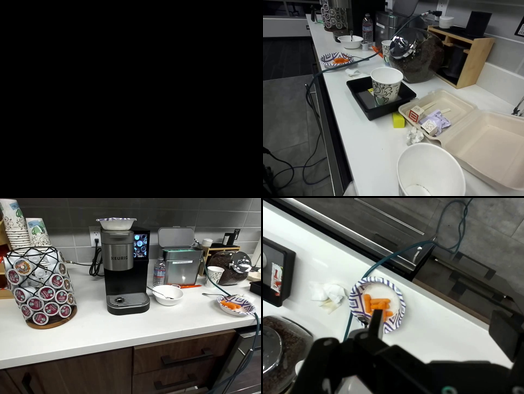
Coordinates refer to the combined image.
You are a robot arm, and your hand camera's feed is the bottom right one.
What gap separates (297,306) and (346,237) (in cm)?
26.5

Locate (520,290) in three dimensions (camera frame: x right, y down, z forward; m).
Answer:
(0.790, -0.033, 1.224)

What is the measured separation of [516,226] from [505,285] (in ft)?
1.126

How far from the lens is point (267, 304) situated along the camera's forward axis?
0.649 meters

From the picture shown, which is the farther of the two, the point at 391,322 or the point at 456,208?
the point at 456,208

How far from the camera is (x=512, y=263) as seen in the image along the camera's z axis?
3.883ft

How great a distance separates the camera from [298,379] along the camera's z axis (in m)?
0.084

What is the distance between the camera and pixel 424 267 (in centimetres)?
65.8

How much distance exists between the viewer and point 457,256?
3.389 feet

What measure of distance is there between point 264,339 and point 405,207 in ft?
3.442

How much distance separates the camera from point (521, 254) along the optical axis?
1.153m

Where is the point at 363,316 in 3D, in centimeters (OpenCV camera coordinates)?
(-7.4, 5.3, 50.3)

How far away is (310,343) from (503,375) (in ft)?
2.097

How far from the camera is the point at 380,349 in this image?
9.8 centimetres

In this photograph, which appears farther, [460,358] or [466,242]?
[466,242]

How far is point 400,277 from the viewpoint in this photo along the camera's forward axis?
517 millimetres
